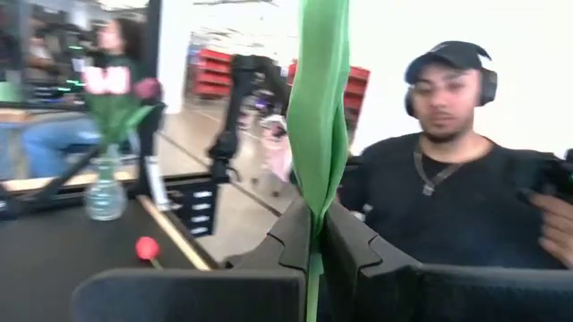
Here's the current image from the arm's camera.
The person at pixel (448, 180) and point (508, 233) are 14.5 cm apart.
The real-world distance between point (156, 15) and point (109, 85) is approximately 24.8 cm.
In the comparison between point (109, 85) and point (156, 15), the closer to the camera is point (109, 85).
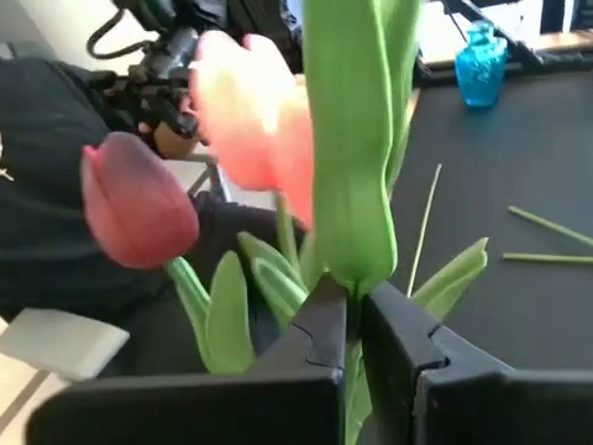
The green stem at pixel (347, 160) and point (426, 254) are 41.9 cm apart.
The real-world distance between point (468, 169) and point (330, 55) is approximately 54.3 cm.
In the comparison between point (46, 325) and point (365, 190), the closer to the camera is point (365, 190).
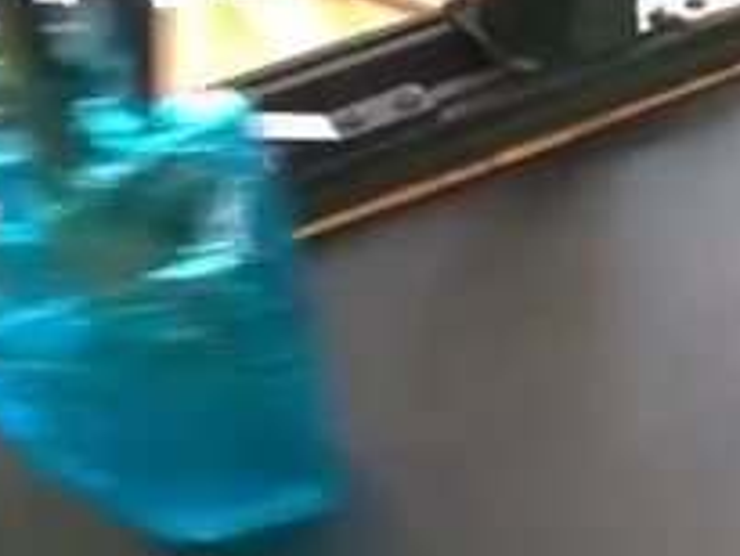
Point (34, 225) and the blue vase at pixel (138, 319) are 2.8 cm apart.
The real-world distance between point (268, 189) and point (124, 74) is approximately 4.0 cm.
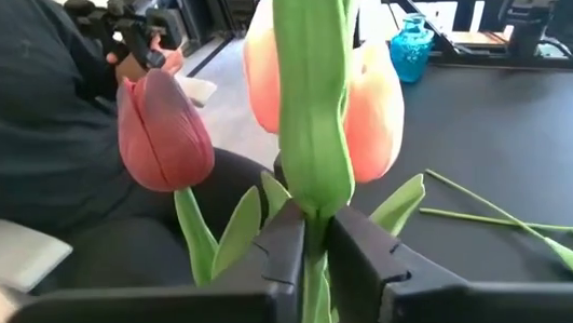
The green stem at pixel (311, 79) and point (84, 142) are 73.6 cm apart.
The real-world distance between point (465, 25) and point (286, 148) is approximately 119.2 cm.
